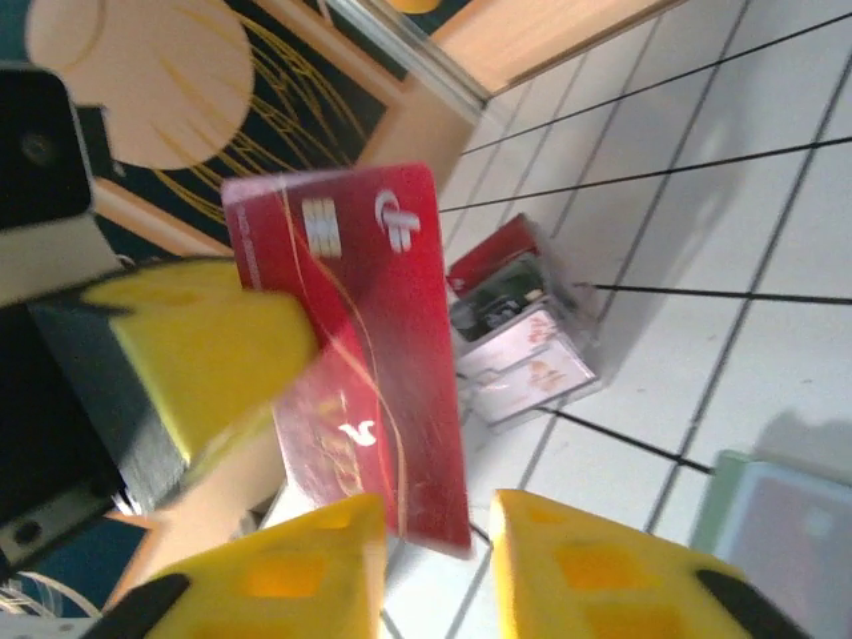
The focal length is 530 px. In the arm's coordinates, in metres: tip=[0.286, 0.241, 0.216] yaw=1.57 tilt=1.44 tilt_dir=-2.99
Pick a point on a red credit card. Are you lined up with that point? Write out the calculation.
Red credit card: pixel (360, 385)
Going straight down, the gripper lands: below the picture
Gap right in the picture ≈ -0.006 m
Gap up in the picture ≈ 0.029 m
Picture right, in the arm's axes = (cos(yaw), sin(yaw)) = (cos(1.57), sin(1.57)) = (0.001, 1.000)
Picture up, in the arm's axes = (-sin(yaw), cos(yaw)) = (-1.000, 0.001)
Move = gap right * picture right + gap up * picture up = -0.006 * (0.001, 1.000) + 0.029 * (-1.000, 0.001) = (-0.029, -0.006) m
Target = tip + move = (0.286, 0.241) + (-0.029, -0.006) = (0.257, 0.235) m
Distance to move = sqrt((-0.029)^2 + (-0.006)^2) = 0.030 m
Lined up (within 0.02 m)? 0.030 >= 0.02, so no
